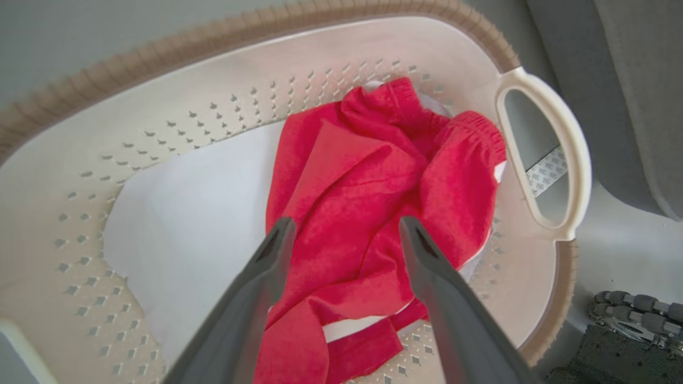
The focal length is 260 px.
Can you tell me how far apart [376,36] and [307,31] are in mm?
47

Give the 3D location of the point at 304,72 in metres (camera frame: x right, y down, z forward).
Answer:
(-0.024, -0.085, 0.166)

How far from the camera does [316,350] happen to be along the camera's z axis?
0.153 meters

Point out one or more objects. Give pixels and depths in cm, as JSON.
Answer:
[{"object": "basket", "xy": [213, 70], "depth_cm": 13.0}]

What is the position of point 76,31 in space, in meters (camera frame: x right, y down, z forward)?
(-0.231, -0.151, 0.209)

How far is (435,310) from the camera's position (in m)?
0.074

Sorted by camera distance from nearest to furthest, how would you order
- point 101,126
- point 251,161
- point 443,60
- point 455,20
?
point 101,126
point 455,20
point 443,60
point 251,161

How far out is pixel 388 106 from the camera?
18.1 cm

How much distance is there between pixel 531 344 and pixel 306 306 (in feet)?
0.459

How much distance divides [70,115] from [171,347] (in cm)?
16.0

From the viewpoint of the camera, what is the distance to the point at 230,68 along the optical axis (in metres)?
0.135

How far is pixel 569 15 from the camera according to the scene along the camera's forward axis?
25.4 cm

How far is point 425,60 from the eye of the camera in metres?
0.173

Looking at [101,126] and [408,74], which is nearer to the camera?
[101,126]

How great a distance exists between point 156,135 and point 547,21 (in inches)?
15.88

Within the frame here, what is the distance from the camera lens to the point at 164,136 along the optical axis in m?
0.160

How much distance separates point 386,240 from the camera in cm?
15.3

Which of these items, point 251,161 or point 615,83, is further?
point 615,83
